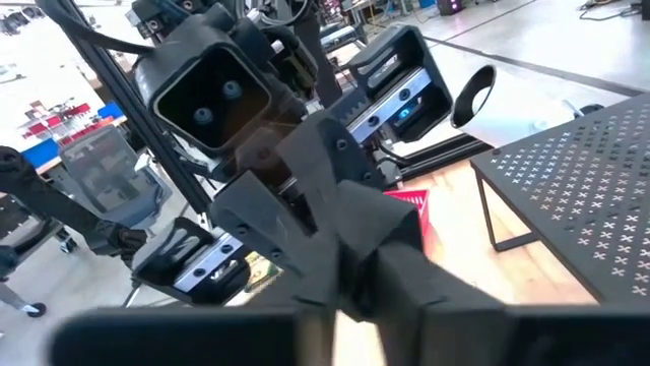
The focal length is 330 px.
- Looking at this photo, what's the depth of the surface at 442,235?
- 52.5 cm
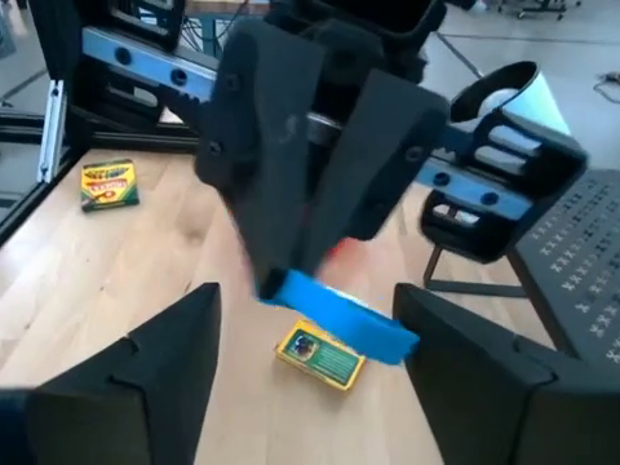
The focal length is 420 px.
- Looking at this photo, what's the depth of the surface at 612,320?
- 24.1 cm
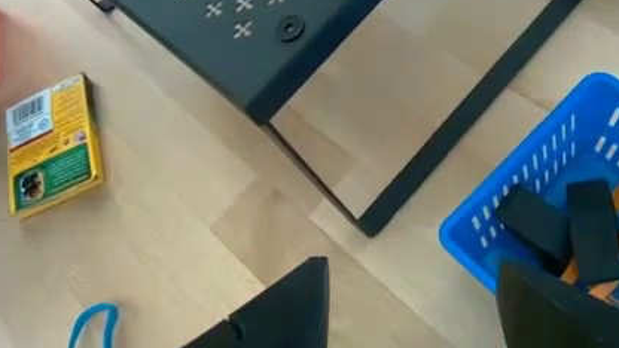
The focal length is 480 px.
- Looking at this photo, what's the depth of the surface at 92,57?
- 42.3 cm
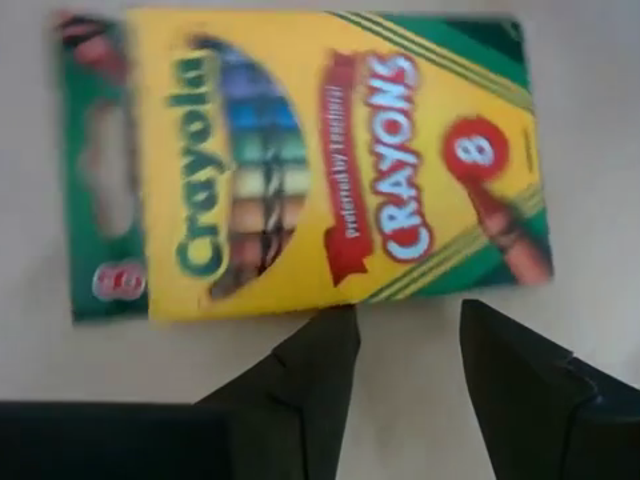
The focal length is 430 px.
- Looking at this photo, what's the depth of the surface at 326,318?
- 9.2 cm
